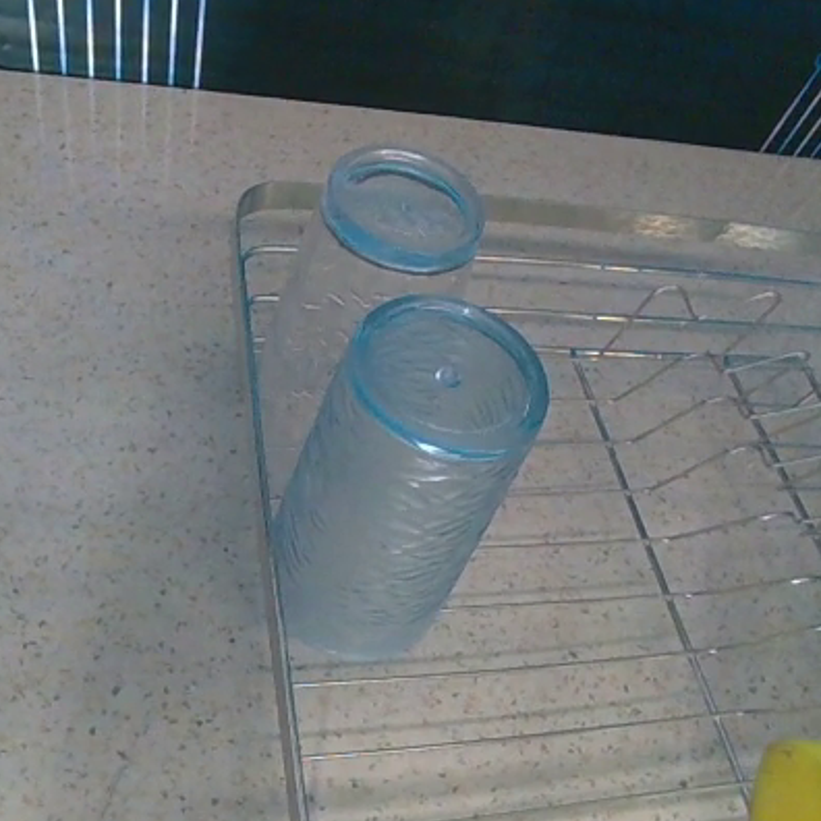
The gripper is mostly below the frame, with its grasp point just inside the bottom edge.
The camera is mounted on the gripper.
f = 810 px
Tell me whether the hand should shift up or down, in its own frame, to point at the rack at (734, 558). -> You'd move down.
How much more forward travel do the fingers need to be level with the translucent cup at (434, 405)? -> The translucent cup at (434, 405): 161 millimetres.
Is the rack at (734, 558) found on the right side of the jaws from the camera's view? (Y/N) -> Y
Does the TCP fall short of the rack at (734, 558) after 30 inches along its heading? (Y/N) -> N
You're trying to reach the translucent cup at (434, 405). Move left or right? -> From what I can see, right.
